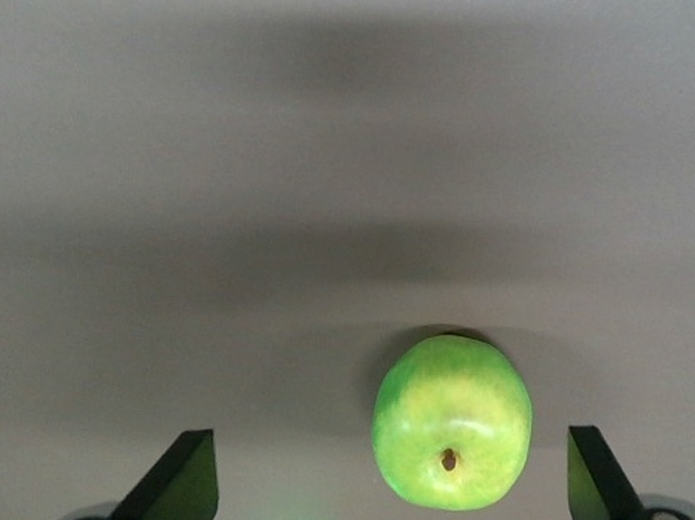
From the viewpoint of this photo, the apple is 0.273 m away.
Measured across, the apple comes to 0.075 m.
